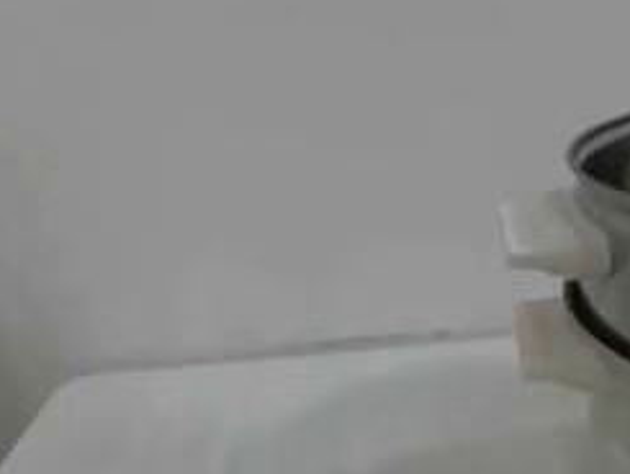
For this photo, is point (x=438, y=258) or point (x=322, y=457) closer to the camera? point (x=322, y=457)
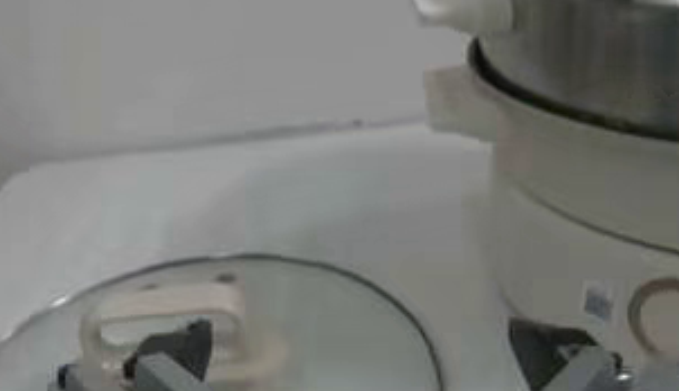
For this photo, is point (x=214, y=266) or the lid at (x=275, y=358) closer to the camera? the lid at (x=275, y=358)
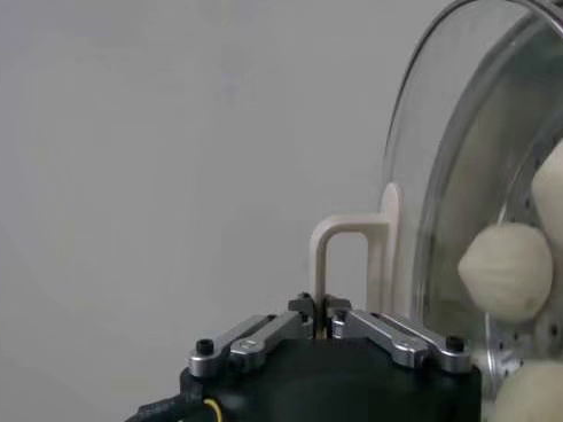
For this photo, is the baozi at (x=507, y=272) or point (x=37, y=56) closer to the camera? the baozi at (x=507, y=272)
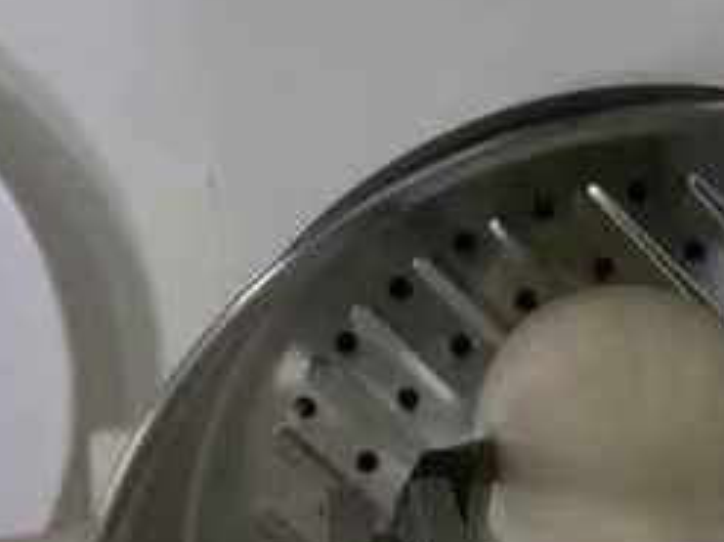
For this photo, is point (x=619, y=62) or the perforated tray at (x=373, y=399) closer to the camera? the perforated tray at (x=373, y=399)
